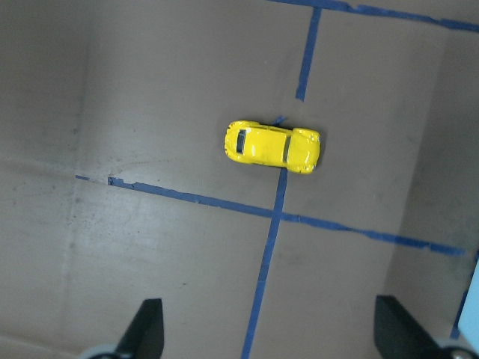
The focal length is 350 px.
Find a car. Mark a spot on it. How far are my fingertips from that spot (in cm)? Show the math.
Where the fingertips would meet: at (267, 307), depth ~ 16.0 cm
Car: at (251, 142), depth ~ 37.3 cm
Ahead = object depth - fingertip depth = 37.3 - 16.0 = 21.3 cm
Right of the fingertips ~ -0.2 cm
Down from the fingertips ~ -9.8 cm
Total distance = sqrt(ahead**2 + right**2 + down**2) = sqrt(21.3**2 + (-0.2)**2 + (-9.8)**2) = 23.4 cm
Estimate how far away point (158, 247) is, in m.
0.431
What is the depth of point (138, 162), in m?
0.419
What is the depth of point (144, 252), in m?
0.434
